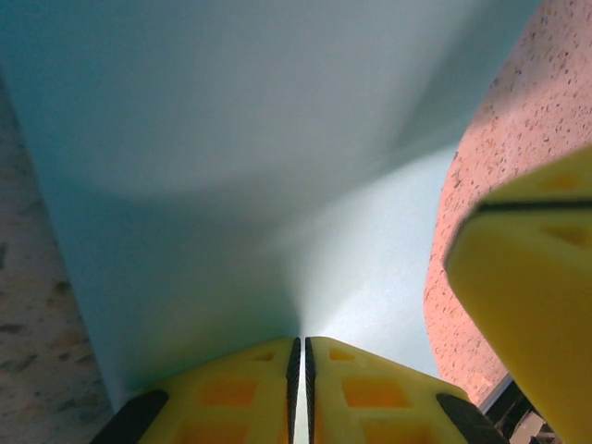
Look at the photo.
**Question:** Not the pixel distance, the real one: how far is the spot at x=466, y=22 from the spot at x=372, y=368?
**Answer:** Around 8.1 centimetres.

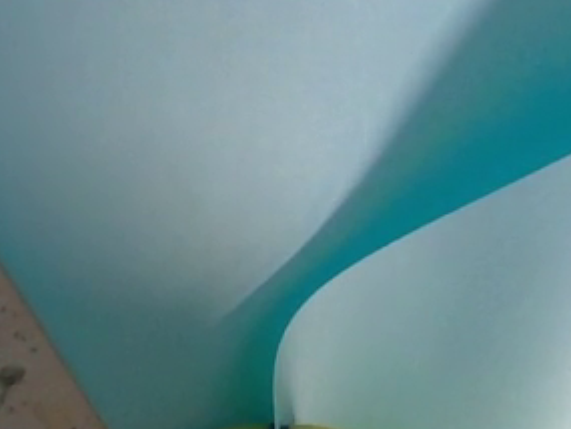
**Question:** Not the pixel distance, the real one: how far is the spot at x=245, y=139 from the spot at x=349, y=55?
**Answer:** Around 1.5 centimetres.

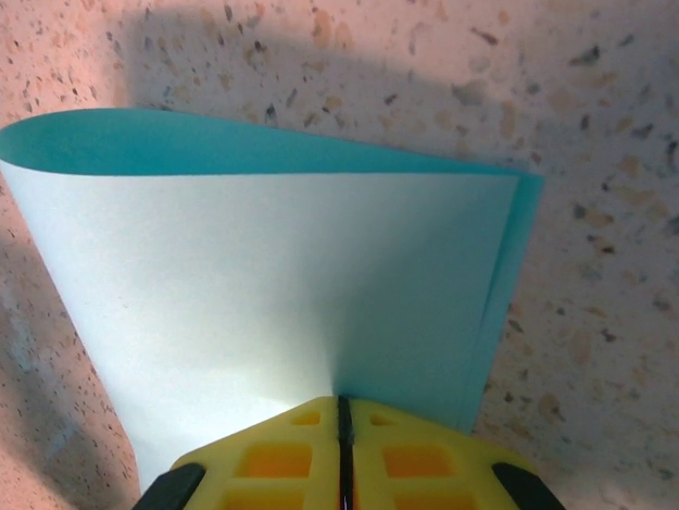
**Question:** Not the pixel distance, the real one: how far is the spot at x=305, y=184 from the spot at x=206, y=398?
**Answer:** Around 6.3 centimetres.

